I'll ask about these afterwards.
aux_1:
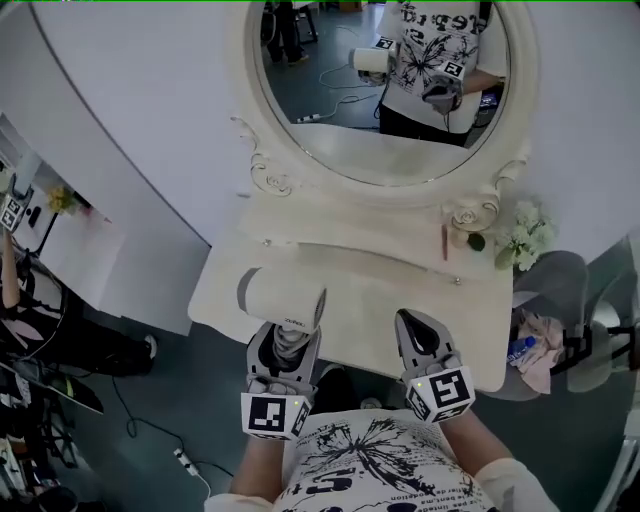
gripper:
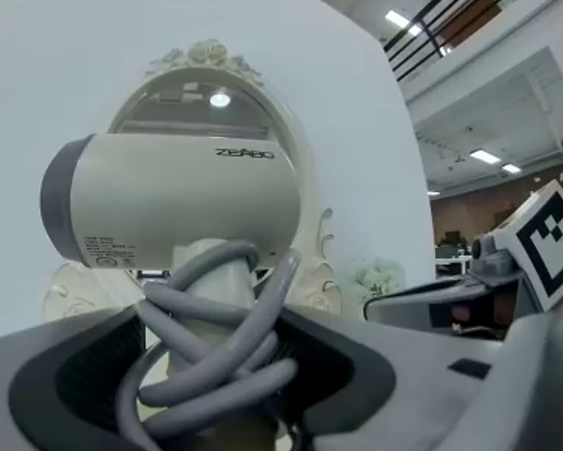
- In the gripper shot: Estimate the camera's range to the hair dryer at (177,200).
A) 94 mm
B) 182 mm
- A) 94 mm
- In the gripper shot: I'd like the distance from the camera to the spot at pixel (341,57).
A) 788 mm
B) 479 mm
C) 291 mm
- A) 788 mm
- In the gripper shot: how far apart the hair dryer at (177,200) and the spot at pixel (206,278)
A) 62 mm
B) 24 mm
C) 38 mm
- C) 38 mm
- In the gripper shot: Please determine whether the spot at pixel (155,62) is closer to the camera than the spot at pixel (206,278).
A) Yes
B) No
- B) No
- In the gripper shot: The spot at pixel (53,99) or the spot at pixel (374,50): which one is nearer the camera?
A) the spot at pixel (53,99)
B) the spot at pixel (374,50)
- A) the spot at pixel (53,99)
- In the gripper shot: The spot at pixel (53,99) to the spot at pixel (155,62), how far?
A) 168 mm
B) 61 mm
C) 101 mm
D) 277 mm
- D) 277 mm
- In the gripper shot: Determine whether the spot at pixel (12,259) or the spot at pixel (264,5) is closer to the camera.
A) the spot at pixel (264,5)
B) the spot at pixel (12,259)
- B) the spot at pixel (12,259)
